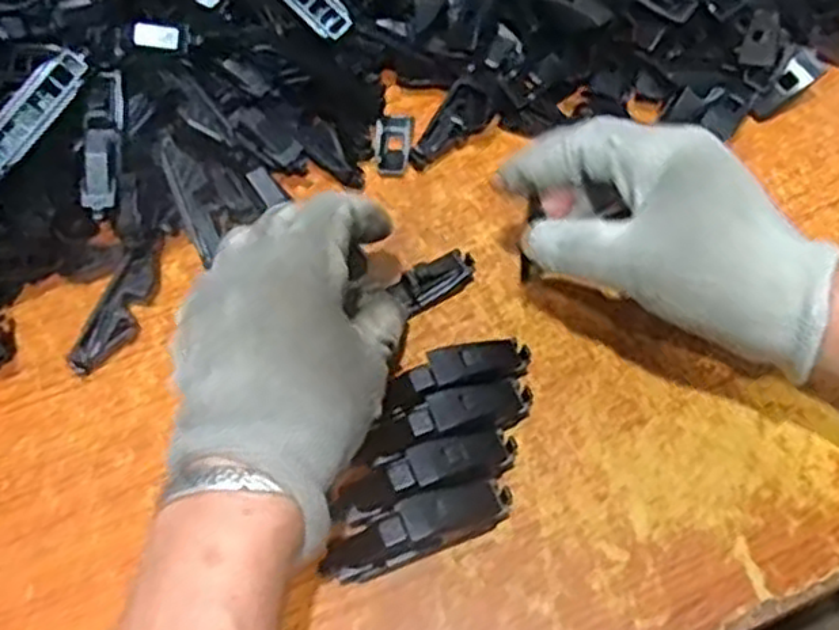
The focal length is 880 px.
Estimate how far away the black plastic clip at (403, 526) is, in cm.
36.2
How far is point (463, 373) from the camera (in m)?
0.39
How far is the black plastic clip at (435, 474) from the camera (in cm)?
37.2
